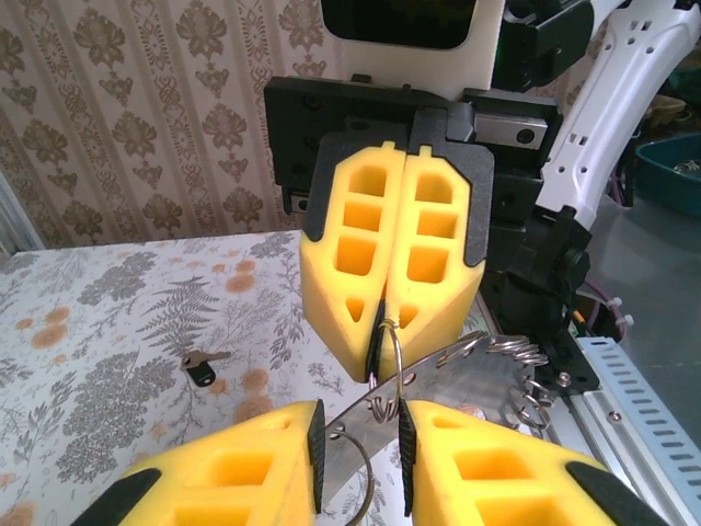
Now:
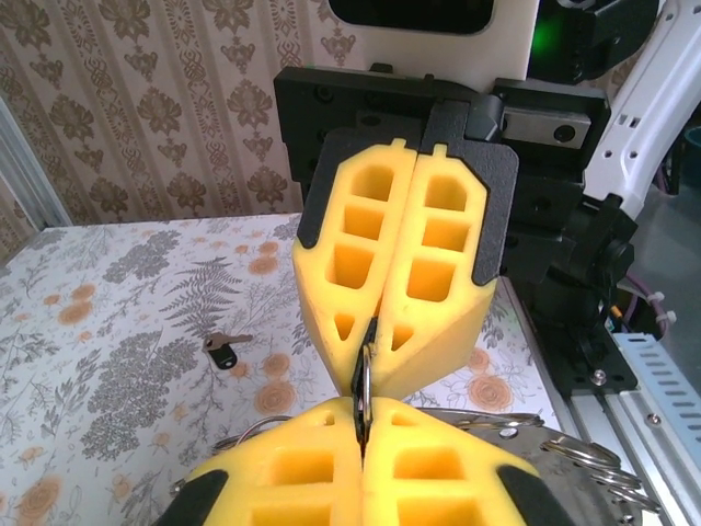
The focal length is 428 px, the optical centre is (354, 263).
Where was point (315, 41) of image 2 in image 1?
[288, 66]
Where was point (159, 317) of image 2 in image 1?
[136, 337]
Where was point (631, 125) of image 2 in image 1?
[580, 143]
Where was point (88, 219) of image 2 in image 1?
[61, 243]
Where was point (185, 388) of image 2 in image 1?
[163, 407]
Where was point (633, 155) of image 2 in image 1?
[583, 169]
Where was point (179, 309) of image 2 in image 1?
[156, 329]
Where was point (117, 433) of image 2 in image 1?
[94, 455]
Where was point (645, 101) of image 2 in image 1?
[592, 121]
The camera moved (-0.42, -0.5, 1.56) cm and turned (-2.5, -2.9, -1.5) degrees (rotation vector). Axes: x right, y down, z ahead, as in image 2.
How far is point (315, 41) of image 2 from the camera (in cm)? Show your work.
In image 1: (288, 66)
Lens distortion: small
With the camera's turn undone = (288, 66) rotated by (2.5, 2.9, 1.5) degrees = (314, 43)
Parallax in y = 43 - 41 = 2 px, too small to triangulate
Depth by eye ≈ 58.1 cm
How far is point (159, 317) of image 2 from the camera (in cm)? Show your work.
In image 1: (136, 337)
Lens distortion: small
With the camera's turn undone = (136, 337) rotated by (2.5, 2.9, 1.5) degrees = (162, 311)
Parallax in y = 311 - 317 = -6 px, too small to triangulate
Depth by eye ≈ 51.2 cm
